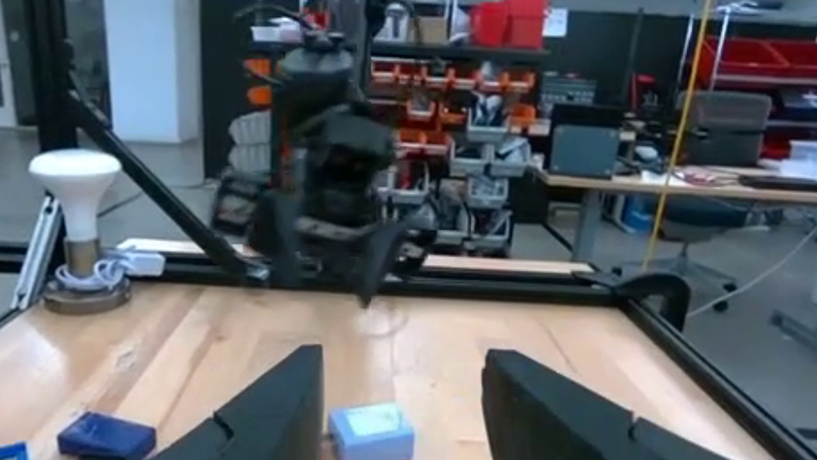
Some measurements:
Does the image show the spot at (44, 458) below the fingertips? yes
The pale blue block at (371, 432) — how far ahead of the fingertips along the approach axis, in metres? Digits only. 0.258
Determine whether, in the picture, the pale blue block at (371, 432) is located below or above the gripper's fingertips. below
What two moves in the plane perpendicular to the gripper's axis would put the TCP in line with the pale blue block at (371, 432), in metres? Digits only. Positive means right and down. (0.007, 0.204)
